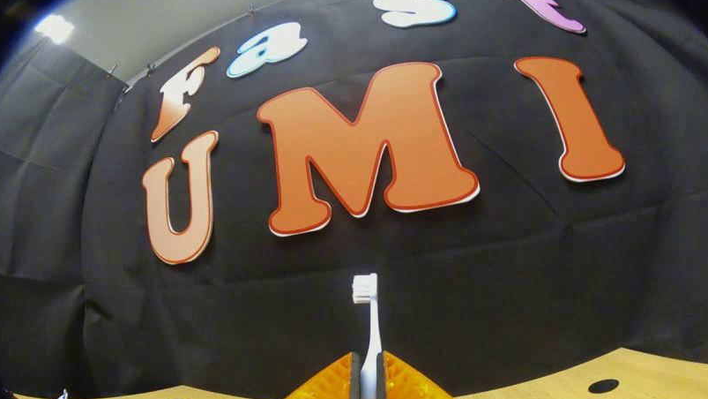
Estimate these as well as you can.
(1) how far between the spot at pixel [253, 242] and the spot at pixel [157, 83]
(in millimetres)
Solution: 780 mm.
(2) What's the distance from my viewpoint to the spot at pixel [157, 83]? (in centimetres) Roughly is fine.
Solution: 71 cm.
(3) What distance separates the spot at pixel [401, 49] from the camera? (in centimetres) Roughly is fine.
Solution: 50 cm.
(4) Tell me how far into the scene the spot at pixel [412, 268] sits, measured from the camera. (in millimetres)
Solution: 404 mm.
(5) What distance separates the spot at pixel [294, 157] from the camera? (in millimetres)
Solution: 484 mm.
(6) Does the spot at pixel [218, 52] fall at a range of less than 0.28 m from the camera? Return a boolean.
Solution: False
